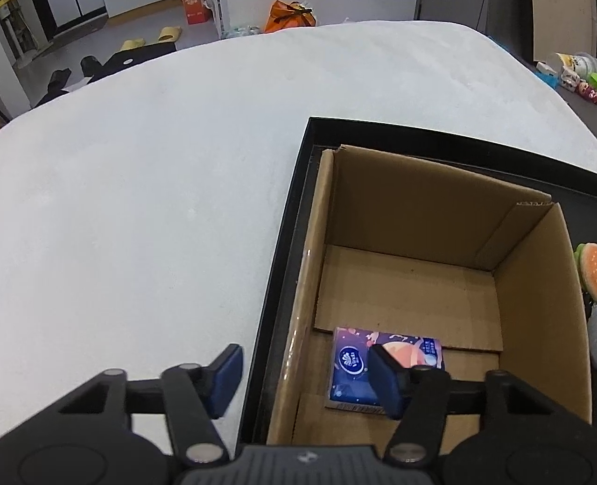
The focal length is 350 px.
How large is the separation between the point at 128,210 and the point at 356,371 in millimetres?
250

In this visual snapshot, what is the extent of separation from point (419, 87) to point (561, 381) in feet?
1.259

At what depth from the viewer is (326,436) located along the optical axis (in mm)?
175

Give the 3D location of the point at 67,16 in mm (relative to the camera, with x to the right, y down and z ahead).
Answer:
(-1928, -1943, 1951)

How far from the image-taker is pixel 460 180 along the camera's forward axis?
17.8 cm

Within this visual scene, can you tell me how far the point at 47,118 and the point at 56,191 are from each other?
0.698 ft

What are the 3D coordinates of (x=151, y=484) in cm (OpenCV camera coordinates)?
(-2.6, 4.1, 4.5)

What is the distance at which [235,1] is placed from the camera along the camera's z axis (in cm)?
113.2

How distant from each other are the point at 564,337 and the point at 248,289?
0.208 meters

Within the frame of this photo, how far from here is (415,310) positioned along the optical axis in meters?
0.217

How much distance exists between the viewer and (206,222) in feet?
0.939

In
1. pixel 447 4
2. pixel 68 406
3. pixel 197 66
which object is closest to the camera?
pixel 68 406

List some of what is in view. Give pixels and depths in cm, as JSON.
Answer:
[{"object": "cardboard box", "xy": [539, 292], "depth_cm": 16.9}]

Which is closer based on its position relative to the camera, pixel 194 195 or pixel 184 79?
pixel 194 195

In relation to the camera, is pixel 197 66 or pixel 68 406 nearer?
pixel 68 406

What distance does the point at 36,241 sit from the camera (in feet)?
0.947

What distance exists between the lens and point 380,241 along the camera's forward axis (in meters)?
0.232

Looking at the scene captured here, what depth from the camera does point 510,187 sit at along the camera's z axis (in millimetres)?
171
